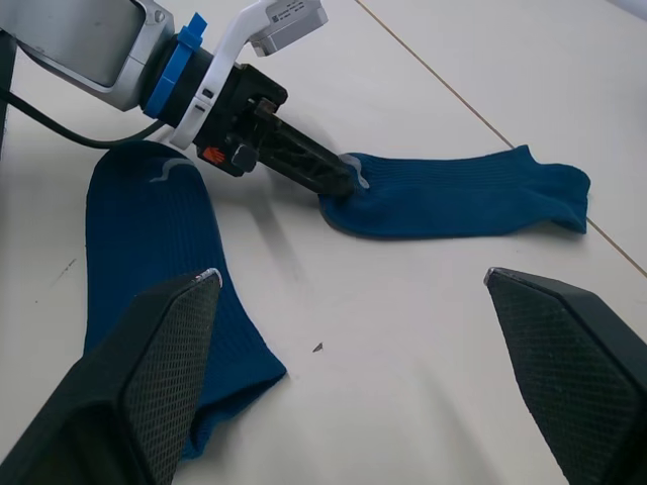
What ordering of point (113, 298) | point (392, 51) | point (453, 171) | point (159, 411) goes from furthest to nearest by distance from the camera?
point (392, 51) → point (453, 171) → point (113, 298) → point (159, 411)

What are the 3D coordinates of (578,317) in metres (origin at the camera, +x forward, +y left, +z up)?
(0.068, -0.044, -0.014)

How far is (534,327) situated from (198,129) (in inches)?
7.77

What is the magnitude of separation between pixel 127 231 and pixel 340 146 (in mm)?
174

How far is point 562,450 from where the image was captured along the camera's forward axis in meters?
0.072

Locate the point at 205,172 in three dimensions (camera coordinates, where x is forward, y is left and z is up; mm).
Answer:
(292, 87, 50)

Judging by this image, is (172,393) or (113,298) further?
(113,298)

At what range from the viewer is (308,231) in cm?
26.9

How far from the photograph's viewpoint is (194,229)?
24.2 cm

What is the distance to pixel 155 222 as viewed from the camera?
241mm

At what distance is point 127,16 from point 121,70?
26mm

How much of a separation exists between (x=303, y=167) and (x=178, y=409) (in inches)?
7.60

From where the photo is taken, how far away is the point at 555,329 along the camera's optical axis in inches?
2.90

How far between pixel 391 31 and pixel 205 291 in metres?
0.491

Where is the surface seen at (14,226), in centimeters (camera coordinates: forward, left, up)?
(24.1, 19.0, 0.8)

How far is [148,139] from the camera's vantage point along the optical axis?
10.72 inches

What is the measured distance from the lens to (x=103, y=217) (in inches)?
9.47

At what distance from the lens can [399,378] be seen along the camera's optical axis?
0.208 m

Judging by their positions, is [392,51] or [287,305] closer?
[287,305]

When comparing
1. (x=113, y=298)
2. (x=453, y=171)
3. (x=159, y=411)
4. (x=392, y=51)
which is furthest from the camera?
(x=392, y=51)

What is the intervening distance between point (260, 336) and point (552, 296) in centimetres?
15.5

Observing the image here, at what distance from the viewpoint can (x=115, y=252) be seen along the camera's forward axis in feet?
0.750
